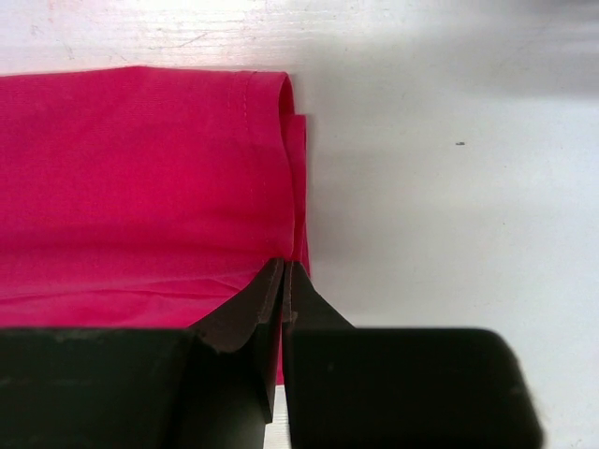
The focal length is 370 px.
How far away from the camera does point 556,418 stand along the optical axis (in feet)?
0.97

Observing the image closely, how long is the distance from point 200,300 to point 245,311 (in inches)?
4.36

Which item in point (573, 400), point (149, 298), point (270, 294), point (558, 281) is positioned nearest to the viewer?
point (270, 294)

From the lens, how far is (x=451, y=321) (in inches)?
9.20

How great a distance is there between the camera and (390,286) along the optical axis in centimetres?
21.8

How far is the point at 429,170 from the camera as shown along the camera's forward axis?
0.18m

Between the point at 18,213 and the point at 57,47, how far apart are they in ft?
0.25

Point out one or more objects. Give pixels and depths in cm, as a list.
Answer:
- magenta-pink t-shirt [140, 187]: 16.3 cm

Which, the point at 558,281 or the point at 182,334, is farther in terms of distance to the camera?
the point at 558,281

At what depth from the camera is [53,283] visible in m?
0.18

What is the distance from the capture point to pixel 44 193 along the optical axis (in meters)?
0.17

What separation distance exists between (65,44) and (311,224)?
0.14m

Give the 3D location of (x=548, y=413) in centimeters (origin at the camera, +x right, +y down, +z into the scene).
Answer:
(20.0, 14.8, 29.2)

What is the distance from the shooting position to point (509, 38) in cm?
15.0

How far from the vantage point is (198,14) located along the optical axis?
0.478 feet

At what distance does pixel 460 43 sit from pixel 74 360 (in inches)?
6.75

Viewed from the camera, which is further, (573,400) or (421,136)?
(573,400)

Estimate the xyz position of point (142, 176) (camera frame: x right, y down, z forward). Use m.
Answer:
(-0.070, -0.024, 0.162)
